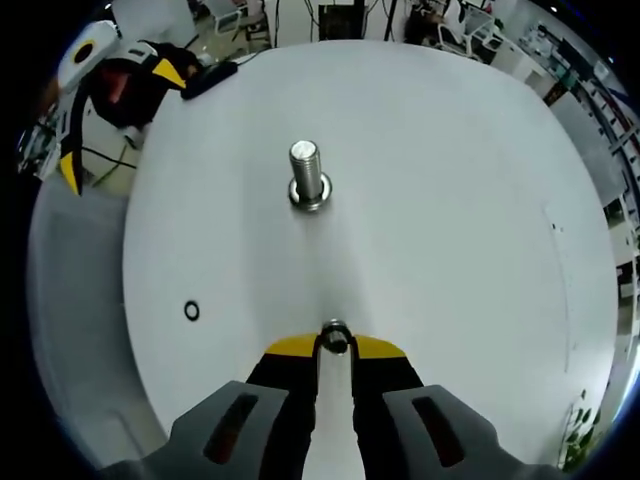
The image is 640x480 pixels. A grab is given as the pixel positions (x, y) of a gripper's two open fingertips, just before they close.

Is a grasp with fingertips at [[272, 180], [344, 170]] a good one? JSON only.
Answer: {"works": true}

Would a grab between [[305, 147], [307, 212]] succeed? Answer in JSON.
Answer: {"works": true}

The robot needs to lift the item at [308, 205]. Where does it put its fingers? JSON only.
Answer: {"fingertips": [[280, 179], [335, 170]]}

